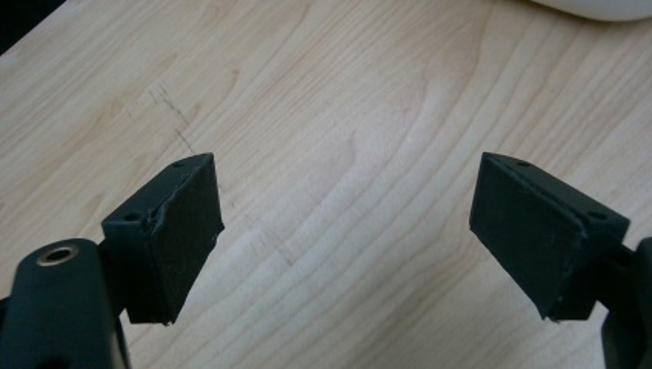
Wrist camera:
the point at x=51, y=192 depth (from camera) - 23.0 centimetres
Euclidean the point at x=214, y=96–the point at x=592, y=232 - 20.8 centimetres
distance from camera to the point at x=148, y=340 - 16.9 centimetres
